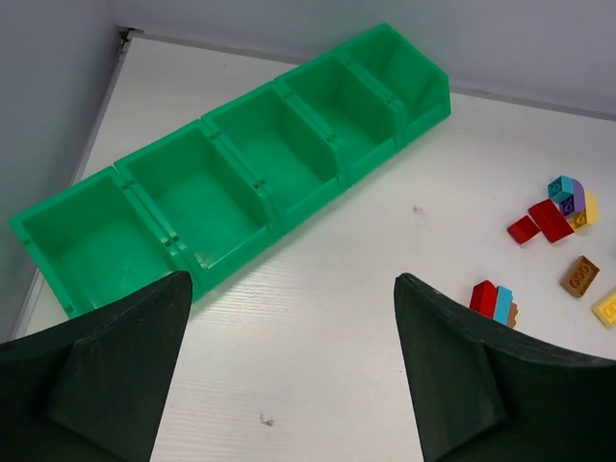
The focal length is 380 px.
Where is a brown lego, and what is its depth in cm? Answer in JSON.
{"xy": [582, 273], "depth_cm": 55.0}
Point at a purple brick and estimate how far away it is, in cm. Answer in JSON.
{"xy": [572, 206], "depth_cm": 58.2}
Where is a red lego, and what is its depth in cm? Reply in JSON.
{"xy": [544, 212], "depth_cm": 57.5}
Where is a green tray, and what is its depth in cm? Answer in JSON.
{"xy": [97, 245], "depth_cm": 46.8}
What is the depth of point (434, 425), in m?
0.10
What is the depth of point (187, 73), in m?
0.61
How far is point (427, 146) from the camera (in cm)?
61.8
